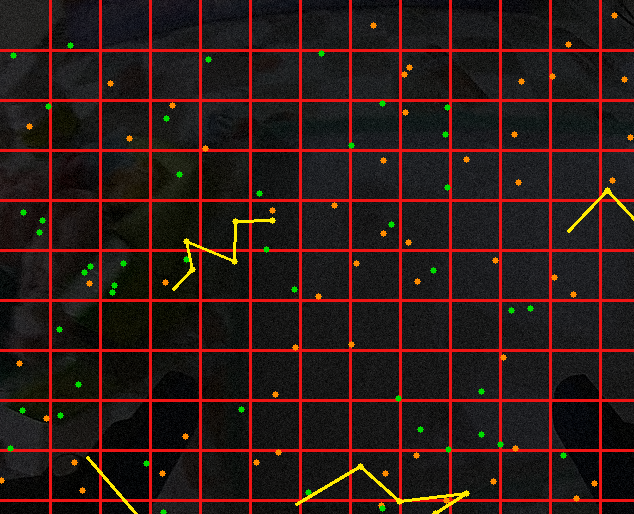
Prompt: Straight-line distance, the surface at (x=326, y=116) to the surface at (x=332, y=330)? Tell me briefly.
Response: 0.180 m or so.

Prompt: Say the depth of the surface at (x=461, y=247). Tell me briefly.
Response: Estimated at 0.253 m.

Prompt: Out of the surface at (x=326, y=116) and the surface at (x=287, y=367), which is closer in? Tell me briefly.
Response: The surface at (x=287, y=367) is in front.

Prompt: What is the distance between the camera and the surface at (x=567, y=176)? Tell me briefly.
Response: That's 0.269 m.

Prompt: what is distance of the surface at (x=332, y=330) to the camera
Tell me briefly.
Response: It's about 0.238 m away.

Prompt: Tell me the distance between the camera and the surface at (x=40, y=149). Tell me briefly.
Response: The camera is 0.327 m from the surface at (x=40, y=149).

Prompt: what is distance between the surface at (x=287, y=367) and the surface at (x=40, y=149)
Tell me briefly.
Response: Roughly 0.307 m in a straight line.

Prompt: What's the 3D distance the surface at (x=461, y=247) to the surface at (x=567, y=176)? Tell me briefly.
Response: Roughly 0.108 m in a straight line.

